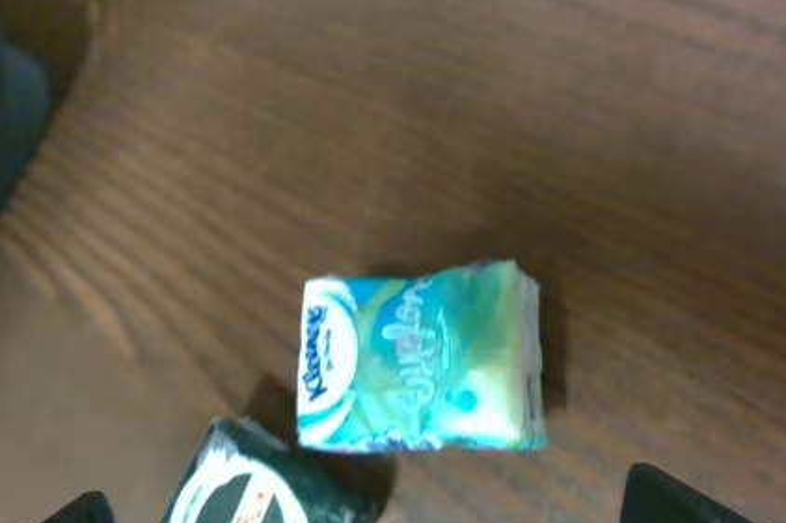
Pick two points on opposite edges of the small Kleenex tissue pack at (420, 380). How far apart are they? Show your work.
Real size ≈ 5.0 cm
Endpoints: (416, 280), (423, 449)
Size in pixels = √((423 − 416)² + (449 − 280)²) = 169 px
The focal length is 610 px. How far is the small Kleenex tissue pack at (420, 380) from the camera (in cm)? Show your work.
Distance = focal length × real size ÷ size in pixels = 610 × 5.0 ÷ 169 = 18.0 cm
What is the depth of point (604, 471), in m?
0.181
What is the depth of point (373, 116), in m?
0.238
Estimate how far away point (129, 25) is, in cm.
30.7
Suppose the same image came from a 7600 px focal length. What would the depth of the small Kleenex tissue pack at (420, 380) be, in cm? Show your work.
Distance = focal length × real size ÷ size in pixels = 7600 × 5.0 ÷ 169 = 224.9 cm
